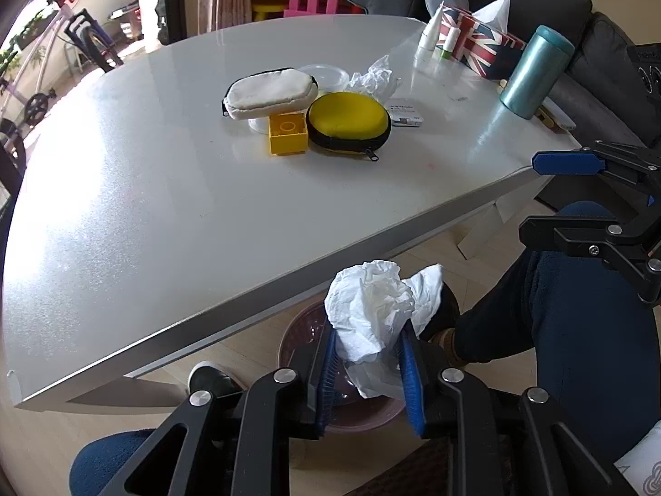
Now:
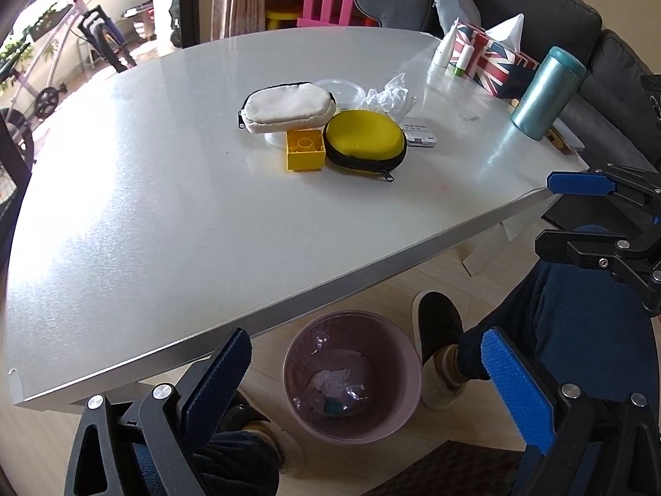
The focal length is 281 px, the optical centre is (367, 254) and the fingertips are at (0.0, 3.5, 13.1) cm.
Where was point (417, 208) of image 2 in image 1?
[404, 186]
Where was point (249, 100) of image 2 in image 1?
[231, 88]
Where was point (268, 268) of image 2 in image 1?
[253, 251]
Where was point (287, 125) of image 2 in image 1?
[269, 110]
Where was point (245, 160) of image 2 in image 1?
[230, 148]
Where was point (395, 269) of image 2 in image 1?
[382, 249]
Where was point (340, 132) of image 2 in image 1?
[323, 114]
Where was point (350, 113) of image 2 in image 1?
[333, 95]
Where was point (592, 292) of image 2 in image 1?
[586, 275]
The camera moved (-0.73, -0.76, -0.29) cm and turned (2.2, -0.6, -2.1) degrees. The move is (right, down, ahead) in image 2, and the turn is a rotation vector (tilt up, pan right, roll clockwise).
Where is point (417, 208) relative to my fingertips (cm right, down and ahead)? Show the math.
Same point in image 1: (404, 186)
Lens distortion: small
Corrected for the turn = (404, 186) rotated by (-2.2, 0.6, 2.1) degrees = (409, 199)
Shift in y = 199 - 208 = -9 px, too small to triangulate
Depth ≈ 23.6 cm
Right of the camera = (x - centre x) × depth / focal length = (417 - 367) × 23.6 / 281 = 4.2 cm
Down from the camera = (y - centre y) × depth / focal length = (208 - 254) × 23.6 / 281 = -3.9 cm
From the fingertips = (right, down, depth) - fingertips = (4.2, -3.9, 23.6) - (0.0, 3.5, 13.1) = (4.2, -7.4, 10.5) cm
If I closed now, would that point be between the fingertips? no
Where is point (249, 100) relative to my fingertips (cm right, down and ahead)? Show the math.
Same point in image 1: (231, 88)
Lens distortion: too large to triangulate
Depth ≈ 21.8 cm
Right of the camera ≈ -11.1 cm
Down from the camera ≈ -14.4 cm
From the fingertips = (right, down, depth) - fingertips = (-11.1, -14.4, 21.8) - (0.0, 3.5, 13.1) = (-11.1, -17.9, 8.7) cm
If I closed now, would that point be between the fingertips? no
